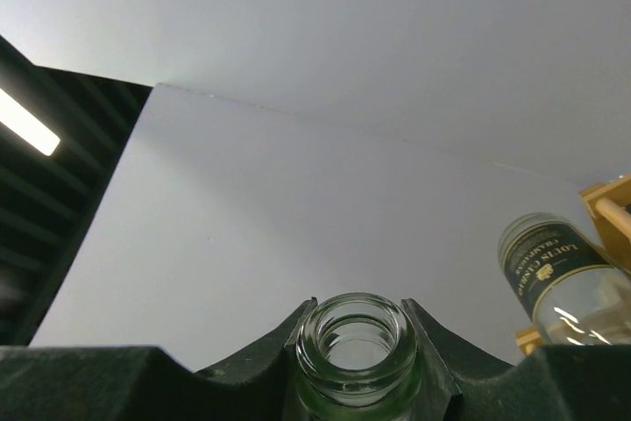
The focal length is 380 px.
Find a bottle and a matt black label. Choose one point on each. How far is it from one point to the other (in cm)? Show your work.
Bottle: at (589, 304), depth ≈ 25.6 cm
Matt black label: at (550, 253), depth ≈ 30.8 cm
Offset across the image ≈ 2.9 cm
Depth offset = 30.8 - 25.6 = 5.2 cm
Distance = sqrt(offset across the image^2 + depth offset^2) = sqrt(2.9^2 + 5.2^2) = 6.0 cm
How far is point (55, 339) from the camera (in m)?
0.62
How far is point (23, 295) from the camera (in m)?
1.82
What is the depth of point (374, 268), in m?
0.68
